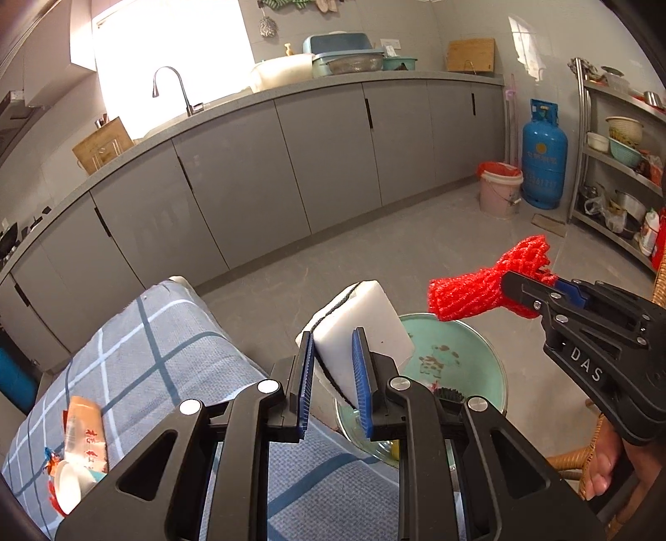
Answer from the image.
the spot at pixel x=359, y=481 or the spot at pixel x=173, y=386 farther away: The spot at pixel x=173, y=386
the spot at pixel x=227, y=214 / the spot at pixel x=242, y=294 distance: 35.7 cm
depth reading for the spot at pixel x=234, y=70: 106.2 cm
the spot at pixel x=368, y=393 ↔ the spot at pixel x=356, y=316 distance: 5.8 cm
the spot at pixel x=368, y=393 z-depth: 7.3 cm
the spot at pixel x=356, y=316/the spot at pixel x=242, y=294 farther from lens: The spot at pixel x=242, y=294
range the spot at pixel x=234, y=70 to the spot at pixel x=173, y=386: 159.0 cm
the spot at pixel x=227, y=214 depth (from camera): 99.8 cm
